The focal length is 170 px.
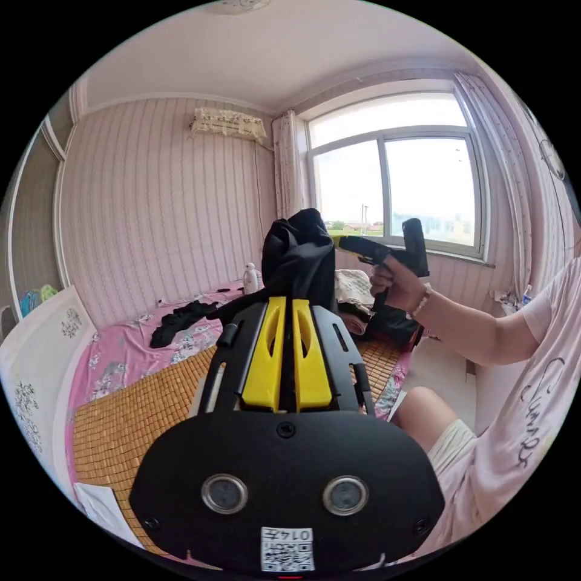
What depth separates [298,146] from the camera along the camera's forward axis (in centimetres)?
185.7

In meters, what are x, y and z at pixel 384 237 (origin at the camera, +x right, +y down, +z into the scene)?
(1.125, -0.711, 1.814)

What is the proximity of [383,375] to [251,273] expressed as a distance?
1323mm

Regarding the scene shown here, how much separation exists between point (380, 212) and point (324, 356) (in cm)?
225.1

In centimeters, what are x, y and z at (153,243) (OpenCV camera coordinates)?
(-151.7, -57.9, 145.3)

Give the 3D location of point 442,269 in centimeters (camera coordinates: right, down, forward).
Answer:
(141.6, -25.6, 121.0)

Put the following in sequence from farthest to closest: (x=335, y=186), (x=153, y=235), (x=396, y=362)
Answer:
(x=335, y=186) → (x=153, y=235) → (x=396, y=362)

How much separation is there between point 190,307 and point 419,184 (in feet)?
8.38

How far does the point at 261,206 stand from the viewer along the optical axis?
87.73 inches

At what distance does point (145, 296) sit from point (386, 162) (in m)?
3.07

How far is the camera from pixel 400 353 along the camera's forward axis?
748 millimetres

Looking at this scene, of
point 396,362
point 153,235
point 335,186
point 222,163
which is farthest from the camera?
point 335,186

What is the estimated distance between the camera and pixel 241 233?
213.6 cm

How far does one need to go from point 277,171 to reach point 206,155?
3.476 feet

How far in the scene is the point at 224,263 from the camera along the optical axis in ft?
6.78

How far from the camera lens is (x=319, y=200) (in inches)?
89.60

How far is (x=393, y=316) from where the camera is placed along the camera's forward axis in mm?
797

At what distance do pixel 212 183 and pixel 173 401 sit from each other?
2.25m

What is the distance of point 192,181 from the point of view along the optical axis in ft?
5.09

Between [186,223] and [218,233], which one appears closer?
[186,223]

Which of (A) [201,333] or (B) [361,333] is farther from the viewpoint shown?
(A) [201,333]

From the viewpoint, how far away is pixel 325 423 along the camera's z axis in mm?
48

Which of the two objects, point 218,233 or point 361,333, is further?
point 218,233
